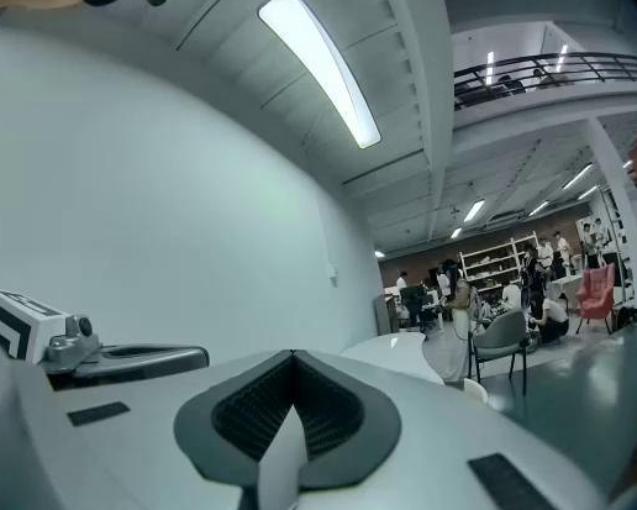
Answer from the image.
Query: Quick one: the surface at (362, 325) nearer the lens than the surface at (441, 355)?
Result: Yes.
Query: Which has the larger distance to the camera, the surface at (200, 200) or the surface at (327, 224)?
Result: The surface at (327, 224).
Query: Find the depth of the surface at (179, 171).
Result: 0.54 metres.
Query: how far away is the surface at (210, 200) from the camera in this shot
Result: 0.64 metres.
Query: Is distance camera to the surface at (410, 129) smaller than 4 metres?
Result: Yes.
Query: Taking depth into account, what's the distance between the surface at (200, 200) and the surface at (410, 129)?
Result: 2.05 metres.
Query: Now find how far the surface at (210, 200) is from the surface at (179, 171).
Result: 0.16 metres.
